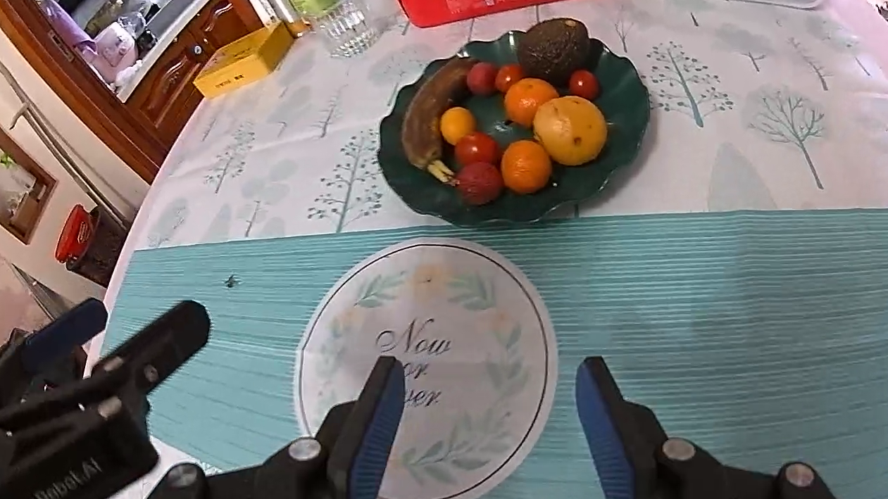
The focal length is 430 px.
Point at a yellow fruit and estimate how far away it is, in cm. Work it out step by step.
Pixel: (572, 130)
Opposite edges: (550, 100), (594, 158)
Span in pixels = √((594 - 550)² + (158 - 100)²) = 73 px
Actual span ≈ 5.4 cm
Distance = focal length × actual span / span in pixels = 430 × 5.4 / 73 = 31.8 cm
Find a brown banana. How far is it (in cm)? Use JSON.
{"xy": [423, 146], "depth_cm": 35.2}
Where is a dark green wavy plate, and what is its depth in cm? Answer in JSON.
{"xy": [622, 101], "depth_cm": 34.5}
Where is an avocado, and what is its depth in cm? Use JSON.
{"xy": [552, 51], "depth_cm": 34.1}
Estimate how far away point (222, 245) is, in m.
0.413
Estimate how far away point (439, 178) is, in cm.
35.2
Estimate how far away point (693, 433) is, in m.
0.223
